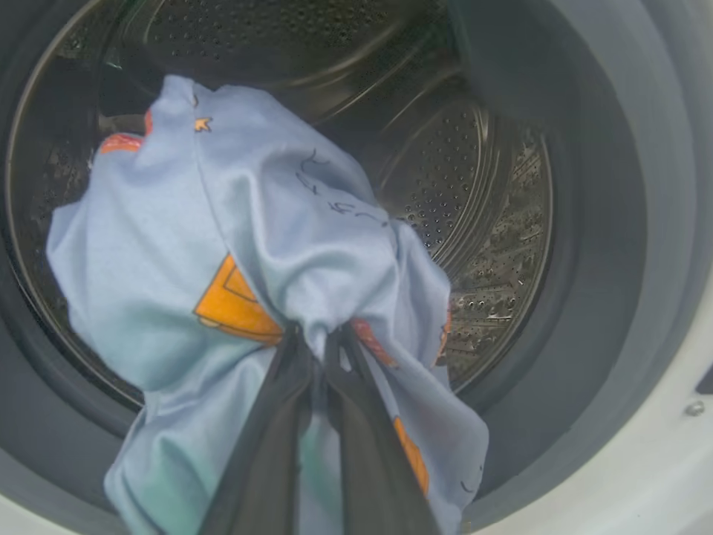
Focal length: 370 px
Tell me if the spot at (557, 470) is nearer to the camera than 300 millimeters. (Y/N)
Y
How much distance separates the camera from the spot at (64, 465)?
184 millimeters
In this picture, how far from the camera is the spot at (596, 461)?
185 millimeters
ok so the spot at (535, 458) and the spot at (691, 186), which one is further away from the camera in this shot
the spot at (535, 458)
